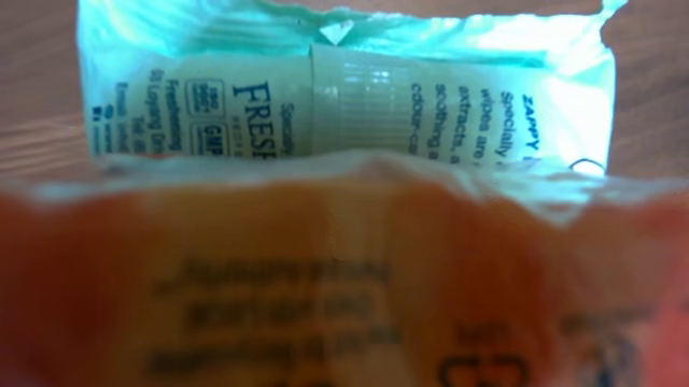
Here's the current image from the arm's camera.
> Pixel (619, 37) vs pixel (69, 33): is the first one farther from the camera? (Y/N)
Y
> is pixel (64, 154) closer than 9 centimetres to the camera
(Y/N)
N
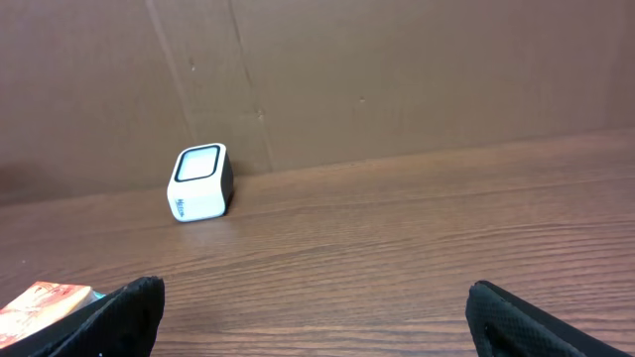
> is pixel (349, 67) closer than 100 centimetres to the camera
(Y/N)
Y
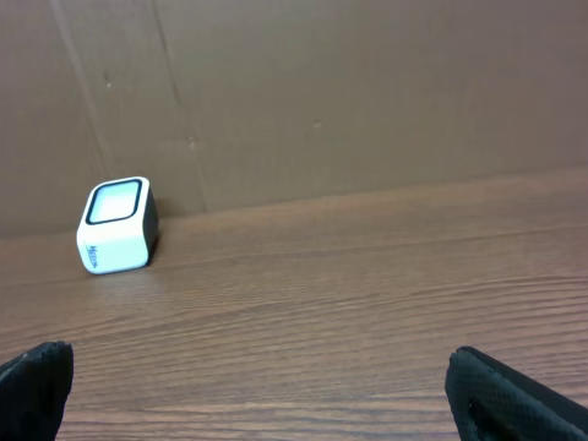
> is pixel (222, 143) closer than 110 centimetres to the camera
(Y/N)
Y
